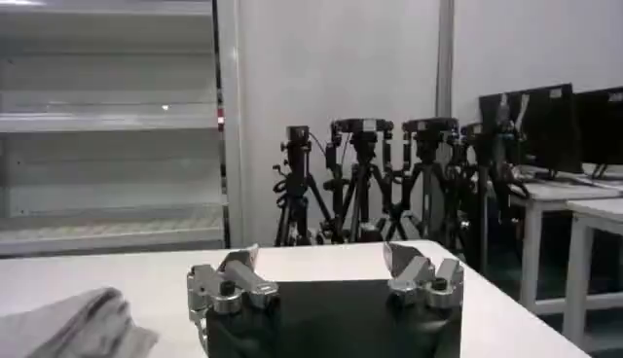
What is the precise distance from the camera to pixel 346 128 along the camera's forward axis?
1217mm

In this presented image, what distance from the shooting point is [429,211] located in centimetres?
124.6

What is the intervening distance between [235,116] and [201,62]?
263 millimetres

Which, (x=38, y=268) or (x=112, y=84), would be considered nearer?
(x=38, y=268)

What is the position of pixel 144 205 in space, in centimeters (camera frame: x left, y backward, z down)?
(73.3, -137.5, 8.8)

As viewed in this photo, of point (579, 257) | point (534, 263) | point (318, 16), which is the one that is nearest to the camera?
point (579, 257)

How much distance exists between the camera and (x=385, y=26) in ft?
5.451

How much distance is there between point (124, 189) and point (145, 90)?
426 mm

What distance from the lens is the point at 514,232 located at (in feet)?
4.124

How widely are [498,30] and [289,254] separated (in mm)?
1821

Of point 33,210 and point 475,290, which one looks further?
point 33,210

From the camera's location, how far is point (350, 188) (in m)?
1.261

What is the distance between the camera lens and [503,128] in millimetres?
1244

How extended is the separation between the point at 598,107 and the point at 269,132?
4.888 feet

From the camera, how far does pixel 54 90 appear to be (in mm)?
1303

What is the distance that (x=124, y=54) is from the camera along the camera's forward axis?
1327mm

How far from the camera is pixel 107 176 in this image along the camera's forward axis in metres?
1.341

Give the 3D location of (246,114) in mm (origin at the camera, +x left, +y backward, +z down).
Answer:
(336, -1577, -347)

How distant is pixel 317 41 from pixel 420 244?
126.3 cm

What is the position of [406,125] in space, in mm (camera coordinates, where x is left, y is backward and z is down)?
(-397, -1408, -259)

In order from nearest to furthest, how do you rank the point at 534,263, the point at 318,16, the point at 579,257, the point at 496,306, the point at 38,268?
the point at 496,306, the point at 38,268, the point at 579,257, the point at 534,263, the point at 318,16

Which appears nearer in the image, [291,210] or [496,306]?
[496,306]

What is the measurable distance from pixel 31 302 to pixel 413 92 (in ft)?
5.607
